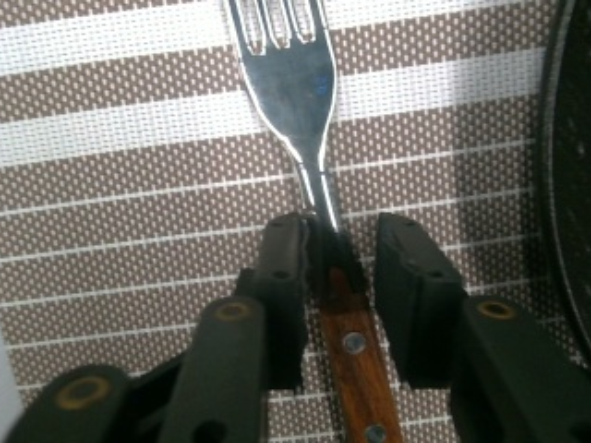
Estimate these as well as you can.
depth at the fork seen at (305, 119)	0.103 meters
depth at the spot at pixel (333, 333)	0.090 meters
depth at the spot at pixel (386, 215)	0.106 meters
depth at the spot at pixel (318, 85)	0.102 meters
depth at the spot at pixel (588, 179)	0.088 meters
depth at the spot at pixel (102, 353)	0.117 meters
